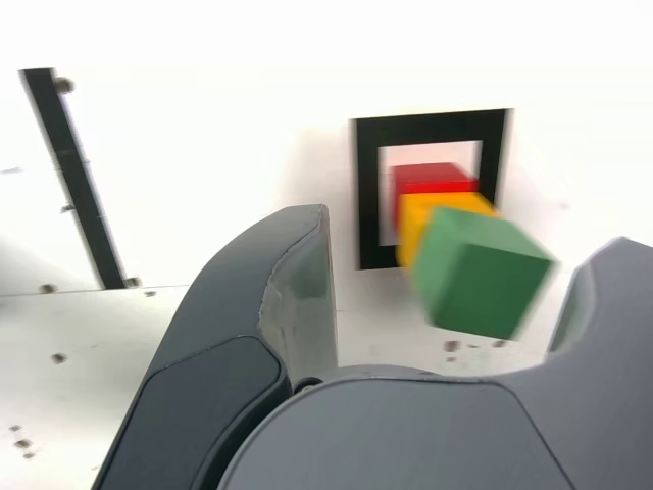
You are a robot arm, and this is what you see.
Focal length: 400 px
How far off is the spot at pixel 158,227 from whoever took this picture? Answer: 271 millimeters
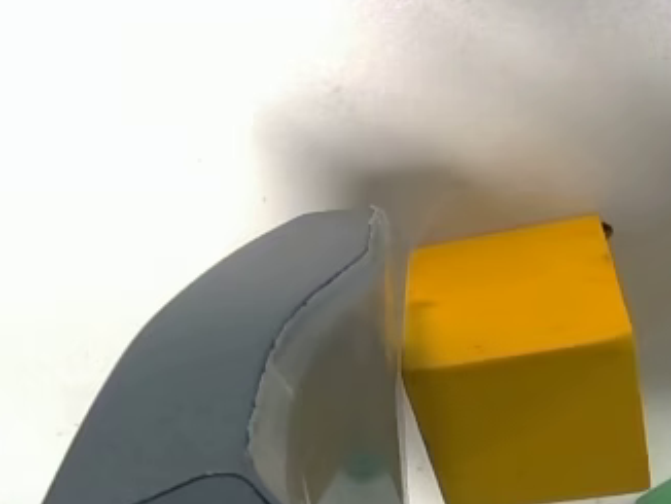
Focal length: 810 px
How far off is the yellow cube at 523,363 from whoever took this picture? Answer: 133 millimeters
